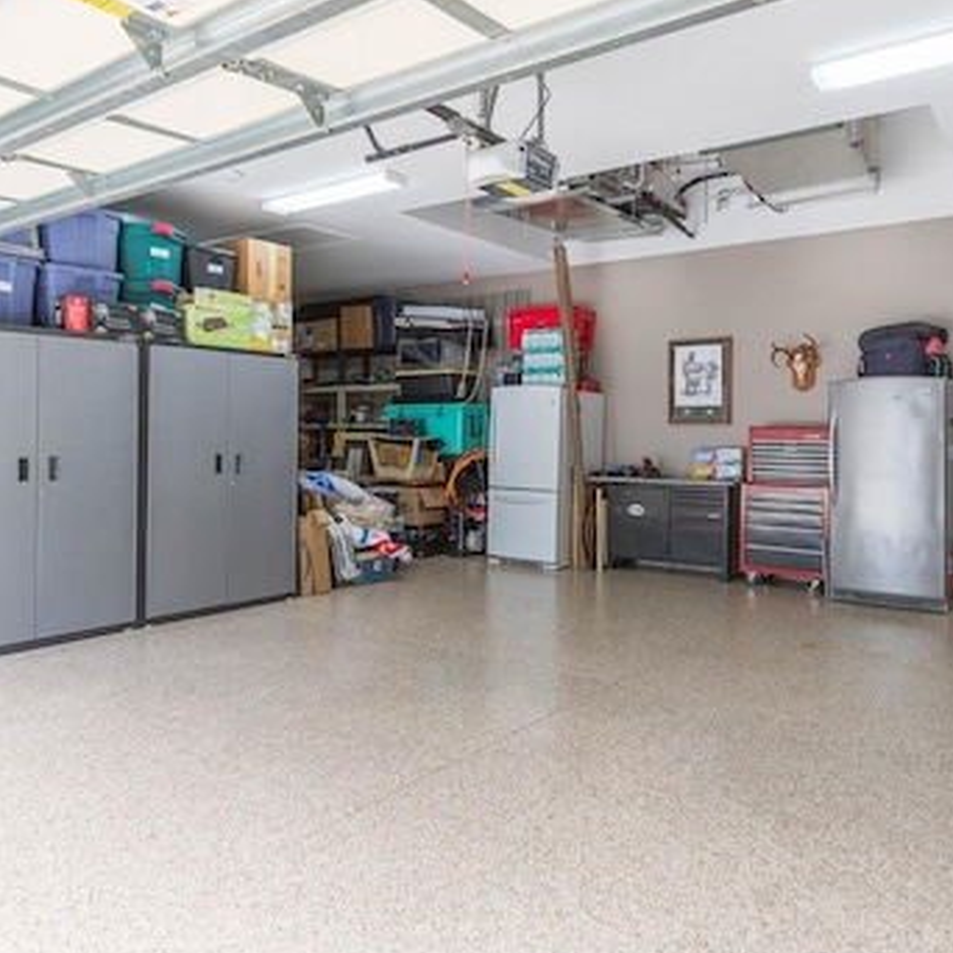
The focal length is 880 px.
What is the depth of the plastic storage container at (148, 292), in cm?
563.7
